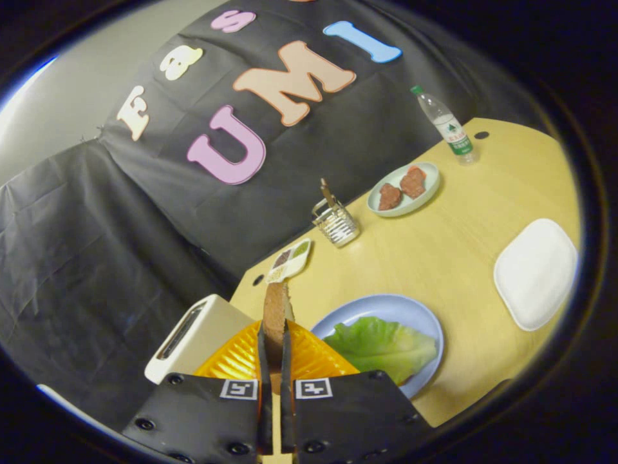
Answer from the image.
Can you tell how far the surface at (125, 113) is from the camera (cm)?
65.1 centimetres.

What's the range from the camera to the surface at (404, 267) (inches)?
12.8 inches.

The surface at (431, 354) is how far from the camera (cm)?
14.9 centimetres.

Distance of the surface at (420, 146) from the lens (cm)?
64.2 centimetres.

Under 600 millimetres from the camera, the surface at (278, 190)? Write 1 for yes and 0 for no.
0

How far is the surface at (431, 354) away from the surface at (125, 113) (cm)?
155.4 centimetres.

